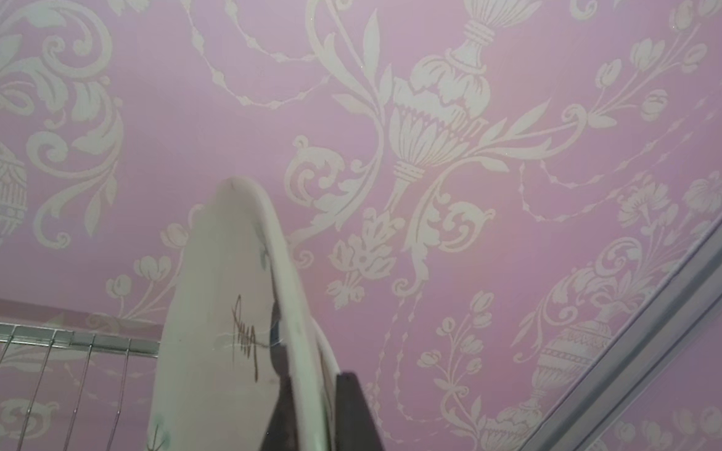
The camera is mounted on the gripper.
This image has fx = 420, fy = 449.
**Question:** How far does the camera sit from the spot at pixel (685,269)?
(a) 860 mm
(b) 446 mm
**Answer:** b

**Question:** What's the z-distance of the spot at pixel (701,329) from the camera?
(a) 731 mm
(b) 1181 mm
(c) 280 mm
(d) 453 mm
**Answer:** d

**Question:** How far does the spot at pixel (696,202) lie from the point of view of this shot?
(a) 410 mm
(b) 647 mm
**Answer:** a

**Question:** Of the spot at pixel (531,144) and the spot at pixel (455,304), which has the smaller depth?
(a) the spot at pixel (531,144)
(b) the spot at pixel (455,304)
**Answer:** a

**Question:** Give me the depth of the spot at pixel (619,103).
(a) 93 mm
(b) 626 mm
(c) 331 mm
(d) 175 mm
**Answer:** c

